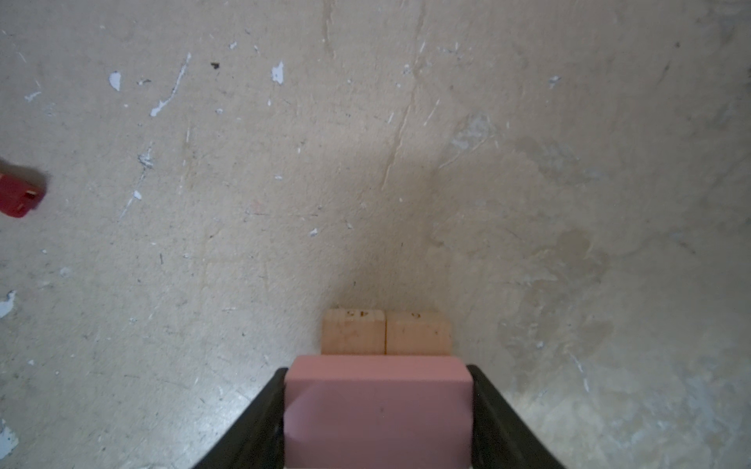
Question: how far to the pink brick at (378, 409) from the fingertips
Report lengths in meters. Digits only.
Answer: 0.018

